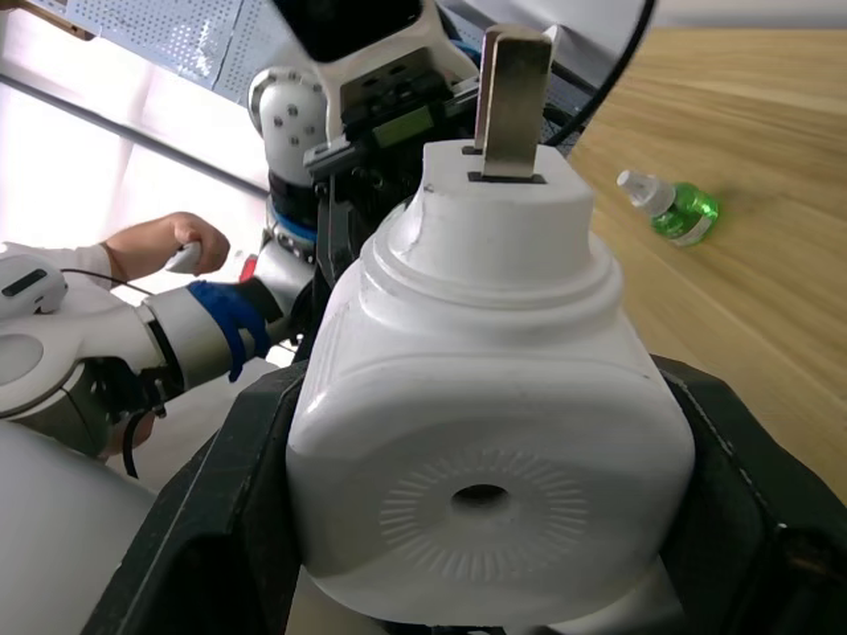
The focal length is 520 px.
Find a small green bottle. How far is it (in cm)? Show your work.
Position in the image: (683, 212)
Endpoints: (622, 173), (708, 230)
Span in the image = √((708 − 622)² + (230 − 173)²) = 103 px
Physical span ≈ 8.0 cm
Distance from the camera = focal length × physical span / span in the image = 520 × 8.0 / 103 = 40.4 cm
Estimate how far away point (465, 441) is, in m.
0.066
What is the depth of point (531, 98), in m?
0.066
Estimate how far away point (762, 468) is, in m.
0.060
